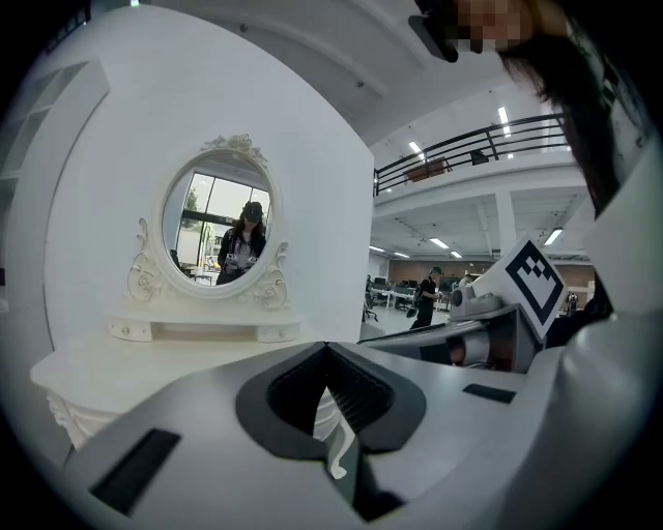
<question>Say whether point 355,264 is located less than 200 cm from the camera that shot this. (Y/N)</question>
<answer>Y</answer>
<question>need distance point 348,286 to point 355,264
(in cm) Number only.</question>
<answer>14.5</answer>
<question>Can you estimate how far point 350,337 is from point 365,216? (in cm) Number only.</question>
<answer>81.4</answer>
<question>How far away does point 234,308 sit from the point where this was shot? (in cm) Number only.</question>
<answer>56.3</answer>
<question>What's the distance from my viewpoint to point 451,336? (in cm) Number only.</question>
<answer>8.5</answer>
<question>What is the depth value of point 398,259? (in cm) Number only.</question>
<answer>535.7</answer>
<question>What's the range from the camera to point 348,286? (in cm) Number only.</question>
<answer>93.1</answer>
